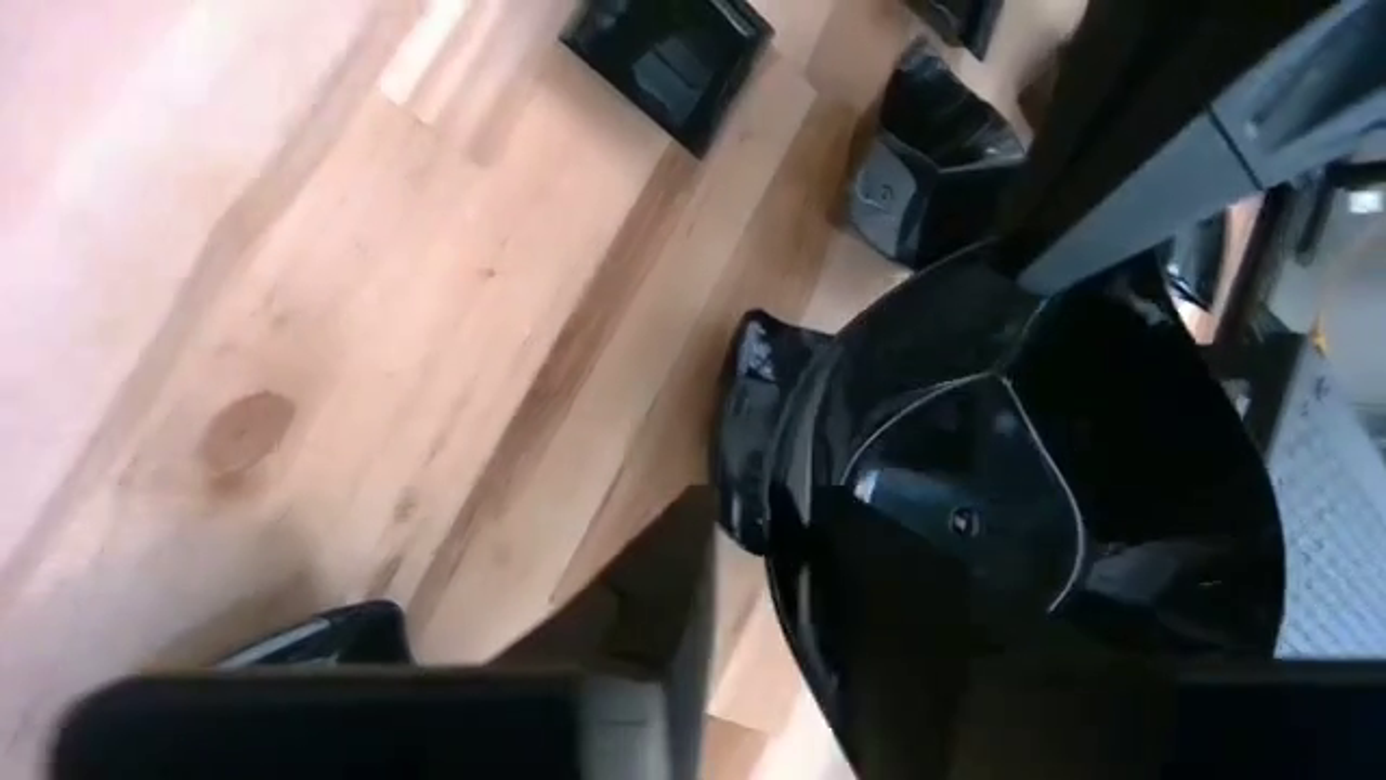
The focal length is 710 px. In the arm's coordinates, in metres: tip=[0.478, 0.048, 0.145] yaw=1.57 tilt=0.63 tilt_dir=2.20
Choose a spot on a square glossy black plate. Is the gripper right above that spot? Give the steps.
Square glossy black plate: at (672, 50)
Spot straight below the gripper: (512, 441)
Gap right in the image ~ 0.052 m
Gap up in the image ~ 0.139 m
Image right, in the arm's axes = (cos(yaw), sin(yaw)) = (cos(1.57), sin(1.57)) = (0.001, 1.000)
Image up, in the arm's axes = (-sin(yaw), cos(yaw)) = (-1.000, 0.001)
Move = gap right * image right + gap up * image up = 0.052 * (0.001, 1.000) + 0.139 * (-1.000, 0.001) = (-0.139, 0.052) m
Goal = tip + move = (0.478, 0.048) + (-0.139, 0.052) = (0.339, 0.100) m
Distance to move = sqrt((-0.139)**2 + 0.052**2) = 0.148 m
Lined up (within 0.02 m)? 0.148 >= 0.02, so no
